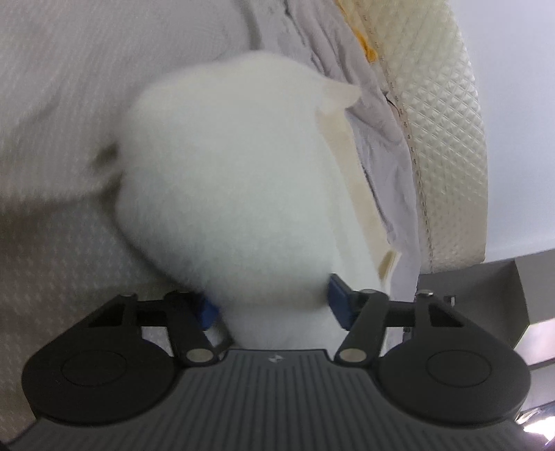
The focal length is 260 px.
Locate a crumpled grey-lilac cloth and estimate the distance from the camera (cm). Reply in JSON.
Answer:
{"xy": [385, 139], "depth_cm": 70.5}

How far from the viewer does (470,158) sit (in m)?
0.931

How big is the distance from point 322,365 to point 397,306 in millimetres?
48

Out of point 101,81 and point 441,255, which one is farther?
point 441,255

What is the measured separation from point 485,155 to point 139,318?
131.8cm

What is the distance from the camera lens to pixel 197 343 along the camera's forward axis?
0.212ft

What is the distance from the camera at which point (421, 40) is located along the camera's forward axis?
2.341ft

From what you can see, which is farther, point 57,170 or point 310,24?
point 310,24

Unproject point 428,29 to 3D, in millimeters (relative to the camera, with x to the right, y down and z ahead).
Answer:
(561, -696, 673)

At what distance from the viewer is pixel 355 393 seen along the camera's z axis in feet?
0.150

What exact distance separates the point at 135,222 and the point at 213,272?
43mm

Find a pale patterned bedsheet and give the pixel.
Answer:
(62, 97)

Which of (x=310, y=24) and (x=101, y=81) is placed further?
(x=310, y=24)

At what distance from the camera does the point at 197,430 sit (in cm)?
3.5

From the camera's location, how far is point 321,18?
49.7cm

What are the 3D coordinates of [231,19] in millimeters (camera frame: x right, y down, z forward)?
(-55, -224, 237)

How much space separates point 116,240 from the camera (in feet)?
0.368

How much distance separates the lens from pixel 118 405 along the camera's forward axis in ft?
0.117

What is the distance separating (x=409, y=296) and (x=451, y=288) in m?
0.736
